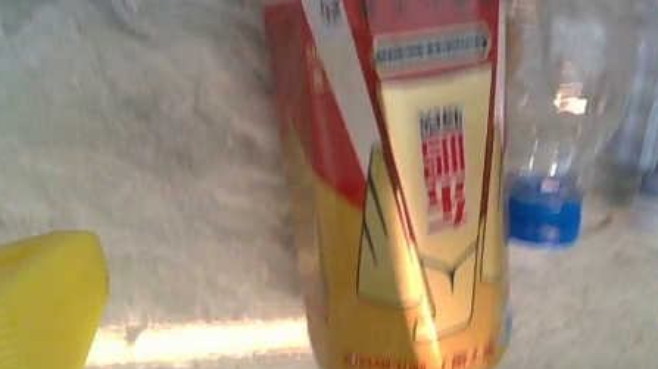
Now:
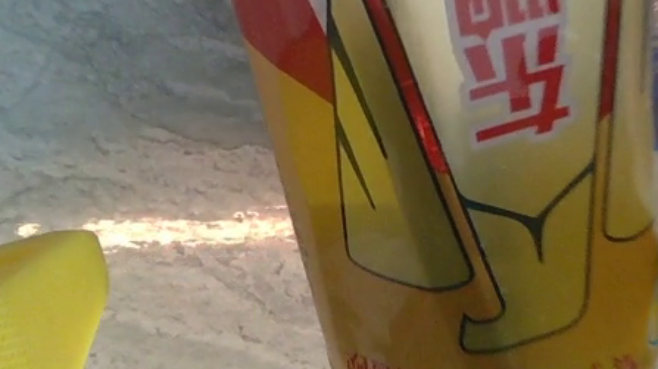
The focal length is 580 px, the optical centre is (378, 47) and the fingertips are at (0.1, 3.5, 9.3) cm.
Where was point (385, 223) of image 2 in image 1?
[381, 277]
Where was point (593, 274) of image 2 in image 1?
[475, 300]
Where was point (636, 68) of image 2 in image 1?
[496, 200]
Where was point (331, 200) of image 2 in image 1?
[353, 266]
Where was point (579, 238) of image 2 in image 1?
[469, 282]
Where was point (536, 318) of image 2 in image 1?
[449, 323]
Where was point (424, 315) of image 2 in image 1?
[395, 327]
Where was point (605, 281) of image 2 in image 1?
[480, 304]
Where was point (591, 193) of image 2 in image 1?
[475, 259]
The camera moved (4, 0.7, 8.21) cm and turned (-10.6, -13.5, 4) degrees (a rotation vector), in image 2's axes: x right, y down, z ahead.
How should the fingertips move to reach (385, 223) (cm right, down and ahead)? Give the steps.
In image 1: (381, 277)
Lens distortion: small
Without the rotation = (381, 277) rotated by (10.6, 13.5, -4) degrees = (529, 159)
Disparity in x = 529 - 385 = 144 px
Pixels from centre = 529 - 378 = 151 px
Depth = (focal length * move right - pixels from centre * move ahead) / disparity = (580 * 4 - 151 * 8.21) / 144 = (2320 - 1239.71) / 144 = 1080.29 / 144 = 7.5 cm
Right of the camera = (x - centre x) * depth / focal length = (385 - 378) * 7.5 / 580 = 0.1 cm
Down from the camera = (y - centre y) * depth / focal length = (223 - 47) * 7.5 / 580 = 2.3 cm
Offset = (right, down, depth) - fingertips = (0.1, 2.3, 7.5) - (0.1, 3.5, 9.3) = (0.0, -1.2, -1.8) cm
Would closing now pinch that exact spot? no
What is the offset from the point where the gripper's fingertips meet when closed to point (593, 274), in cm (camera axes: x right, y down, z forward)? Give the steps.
In image 1: (475, 300)
Lens distortion: small
Without the rotation = (475, 300) rotated by (10.6, 13.5, -4) degrees = (628, 181)
Disparity in y = 181 - 274 = -93 px
Pixels from centre = 181 - 47 = 134 px
Depth = (focal length * move down - pixels from centre * move ahead) / disparity = (580 * 0.7 - 134 * 8.21) / (-93) = (406 - 1100.14) / (-93) = -694.14 / (-93) = 7.5 cm
Right of the camera = (x - centre x) * depth / focal length = (593 - 378) * 7.5 / 580 = 2.8 cm
Down from the camera = (y - centre y) * depth / focal length = (274 - 47) * 7.5 / 580 = 2.9 cm
Offset = (right, down, depth) - fingertips = (2.8, 2.9, 7.5) - (0.1, 3.5, 9.3) = (2.7, -0.6, -1.8) cm
Would closing now pinch that exact spot? maybe
